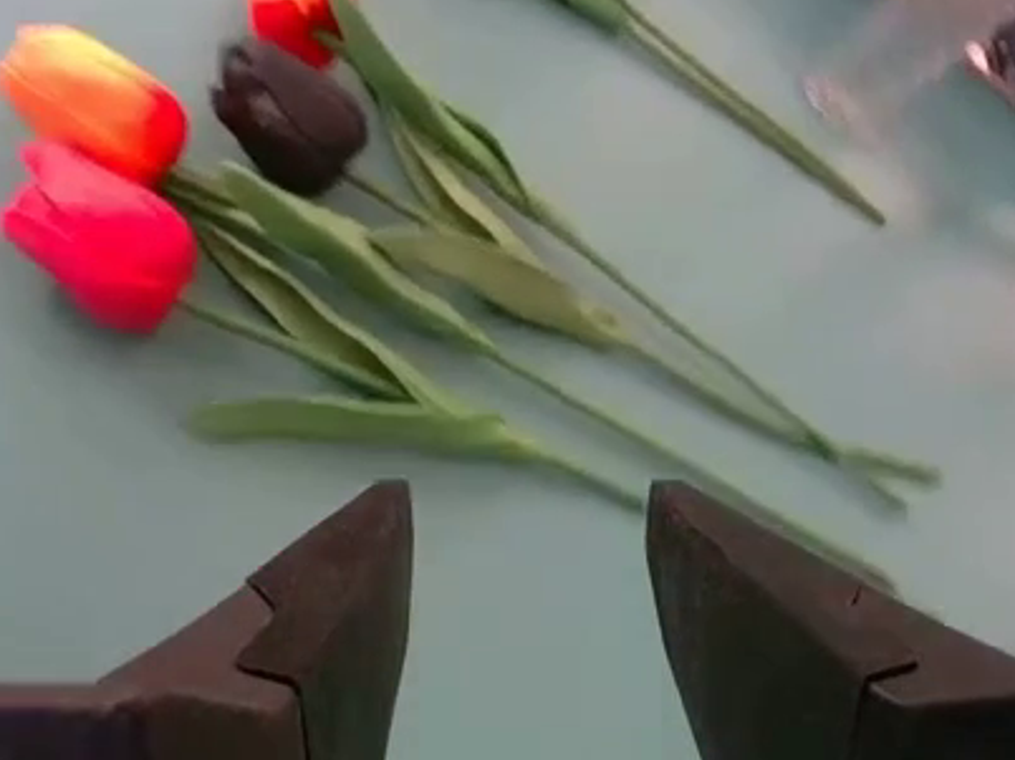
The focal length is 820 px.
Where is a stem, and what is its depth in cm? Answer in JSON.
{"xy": [657, 44], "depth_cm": 40.6}
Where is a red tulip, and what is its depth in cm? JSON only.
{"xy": [97, 231], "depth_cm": 18.5}
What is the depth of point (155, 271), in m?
0.189
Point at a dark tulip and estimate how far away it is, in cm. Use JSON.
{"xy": [294, 119], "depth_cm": 22.8}
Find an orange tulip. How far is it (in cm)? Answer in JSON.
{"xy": [97, 107], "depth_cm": 19.4}
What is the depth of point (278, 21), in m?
0.259
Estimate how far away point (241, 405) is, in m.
0.206
